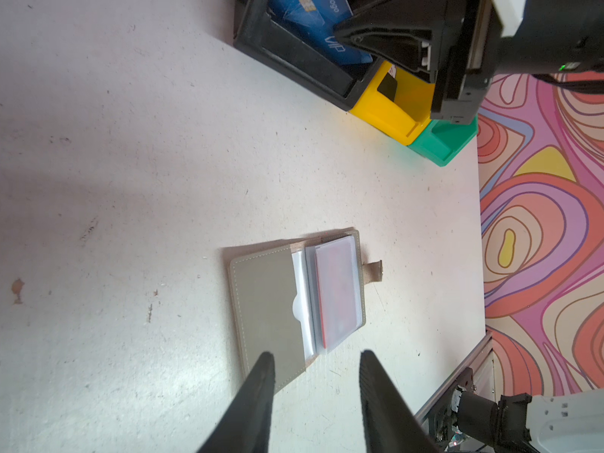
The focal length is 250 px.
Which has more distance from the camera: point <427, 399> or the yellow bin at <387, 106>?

point <427, 399>

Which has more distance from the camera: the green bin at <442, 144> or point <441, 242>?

point <441, 242>

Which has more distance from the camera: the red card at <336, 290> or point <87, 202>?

the red card at <336, 290>

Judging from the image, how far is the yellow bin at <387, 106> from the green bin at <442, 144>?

approximately 6 in

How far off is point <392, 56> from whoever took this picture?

approximately 7 in

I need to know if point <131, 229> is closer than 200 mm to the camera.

yes

